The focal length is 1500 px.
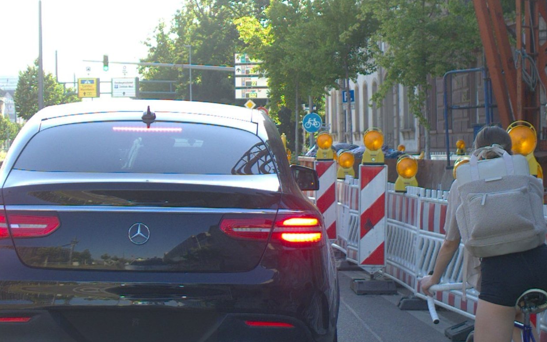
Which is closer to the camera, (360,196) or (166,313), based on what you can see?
(166,313)

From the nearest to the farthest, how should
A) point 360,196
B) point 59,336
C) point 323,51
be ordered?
point 59,336 < point 360,196 < point 323,51

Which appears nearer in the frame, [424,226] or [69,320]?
[69,320]

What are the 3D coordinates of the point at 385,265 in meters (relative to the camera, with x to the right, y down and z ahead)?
(1.14, 0.95, 15.44)

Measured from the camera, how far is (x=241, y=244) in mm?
6964

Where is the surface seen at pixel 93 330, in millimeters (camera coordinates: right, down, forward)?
(-831, 730, 6904)

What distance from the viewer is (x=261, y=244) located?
7104mm

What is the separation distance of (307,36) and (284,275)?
37.3 metres

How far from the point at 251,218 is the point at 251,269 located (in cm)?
25

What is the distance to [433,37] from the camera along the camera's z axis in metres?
30.8

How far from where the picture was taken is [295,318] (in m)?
7.05

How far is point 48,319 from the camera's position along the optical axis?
7034 mm

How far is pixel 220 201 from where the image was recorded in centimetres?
702

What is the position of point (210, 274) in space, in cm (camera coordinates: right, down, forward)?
(-30, 48, 704)

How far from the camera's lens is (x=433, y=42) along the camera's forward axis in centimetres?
3064

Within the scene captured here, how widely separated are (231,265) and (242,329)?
0.97 feet

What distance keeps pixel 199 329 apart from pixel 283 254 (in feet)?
1.71

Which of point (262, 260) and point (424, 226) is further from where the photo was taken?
point (424, 226)

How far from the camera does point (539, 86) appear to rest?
15575 millimetres

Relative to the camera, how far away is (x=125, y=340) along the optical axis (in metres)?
6.85

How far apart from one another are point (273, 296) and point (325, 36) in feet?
120

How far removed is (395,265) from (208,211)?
28.4ft

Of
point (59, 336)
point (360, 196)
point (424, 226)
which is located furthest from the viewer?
point (360, 196)
